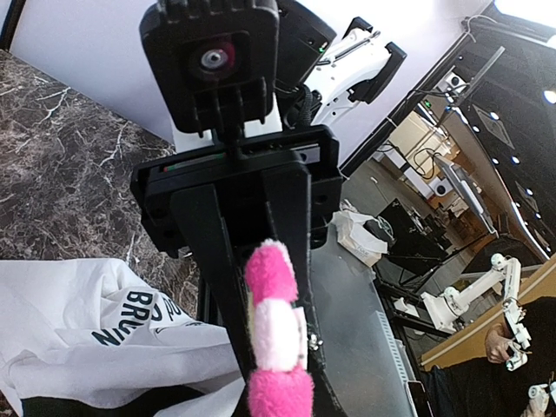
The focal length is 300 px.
more distant: the spot at [408, 379] or the spot at [520, 233]:
The spot at [520, 233].
distant one of the spot at [180, 34], the spot at [353, 14]:
The spot at [353, 14].
depth of the spot at [463, 221]:
165in.
depth to the spot at [464, 230]:
164in.
the spot at [125, 169] camera distance:
20in.
Euclidean distance the spot at [463, 221] to the spot at [180, 34]:
203in.
